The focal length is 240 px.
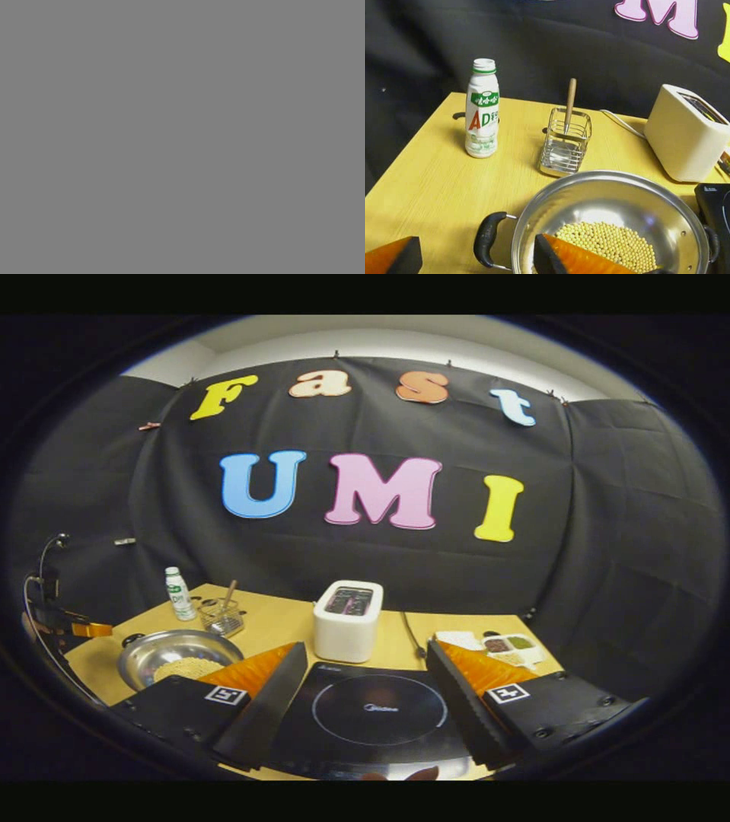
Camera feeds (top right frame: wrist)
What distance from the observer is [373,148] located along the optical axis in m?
0.666

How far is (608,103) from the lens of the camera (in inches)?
33.24

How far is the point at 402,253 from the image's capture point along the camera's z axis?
10.0 cm

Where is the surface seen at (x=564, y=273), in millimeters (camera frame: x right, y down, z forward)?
(14, 78, 102)

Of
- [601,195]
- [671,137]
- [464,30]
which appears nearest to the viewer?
[601,195]

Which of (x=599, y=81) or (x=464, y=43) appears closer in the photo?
(x=464, y=43)

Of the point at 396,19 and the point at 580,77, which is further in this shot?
the point at 580,77

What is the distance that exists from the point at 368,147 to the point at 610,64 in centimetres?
90.5

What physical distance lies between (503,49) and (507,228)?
597mm

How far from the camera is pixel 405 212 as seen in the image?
0.274 meters

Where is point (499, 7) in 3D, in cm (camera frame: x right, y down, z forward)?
(-11.5, -43.8, 59.2)

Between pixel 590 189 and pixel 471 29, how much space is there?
60.3cm

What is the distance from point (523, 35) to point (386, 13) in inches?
17.40

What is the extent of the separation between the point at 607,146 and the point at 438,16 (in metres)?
0.623

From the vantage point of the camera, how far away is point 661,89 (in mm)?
570

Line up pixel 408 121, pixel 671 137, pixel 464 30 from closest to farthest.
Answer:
pixel 671 137 → pixel 464 30 → pixel 408 121

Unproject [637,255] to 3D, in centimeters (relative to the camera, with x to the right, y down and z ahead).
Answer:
(14.6, 19.1, 28.6)

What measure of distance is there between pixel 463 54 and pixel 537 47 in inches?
9.14

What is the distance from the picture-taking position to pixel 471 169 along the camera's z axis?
0.394m

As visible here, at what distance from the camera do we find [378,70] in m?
0.578

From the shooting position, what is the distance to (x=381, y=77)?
596 mm

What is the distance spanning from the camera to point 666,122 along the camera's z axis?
0.538 meters

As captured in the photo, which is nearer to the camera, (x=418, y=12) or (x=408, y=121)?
(x=418, y=12)
